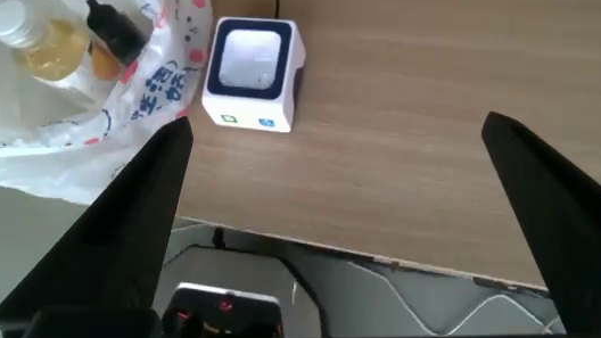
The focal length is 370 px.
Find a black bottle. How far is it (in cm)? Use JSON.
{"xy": [110, 24], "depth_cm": 36.6}
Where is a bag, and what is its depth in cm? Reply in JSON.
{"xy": [40, 148], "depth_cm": 32.5}
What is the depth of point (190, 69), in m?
0.452
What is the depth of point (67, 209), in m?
1.272
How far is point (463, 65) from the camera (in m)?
0.437
